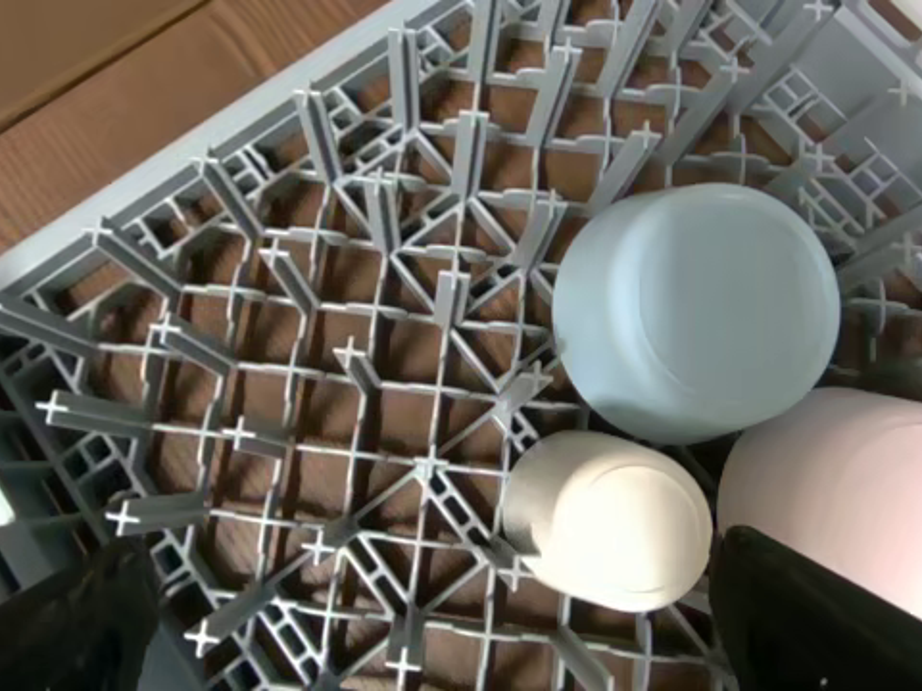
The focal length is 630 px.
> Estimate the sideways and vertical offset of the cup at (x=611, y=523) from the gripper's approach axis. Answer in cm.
right: 7 cm and down: 8 cm
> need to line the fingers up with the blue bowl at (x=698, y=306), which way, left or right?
right
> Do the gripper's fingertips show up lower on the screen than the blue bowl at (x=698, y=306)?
yes
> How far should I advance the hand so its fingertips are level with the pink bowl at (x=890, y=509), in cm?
11 cm
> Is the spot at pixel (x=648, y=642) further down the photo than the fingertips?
yes
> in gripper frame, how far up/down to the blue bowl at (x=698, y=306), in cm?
down: 2 cm
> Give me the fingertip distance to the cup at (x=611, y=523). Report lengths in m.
0.15 m
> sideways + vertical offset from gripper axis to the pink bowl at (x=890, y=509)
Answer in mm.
right: 178 mm and down: 86 mm
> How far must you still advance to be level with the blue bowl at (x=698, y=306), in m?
0.16 m
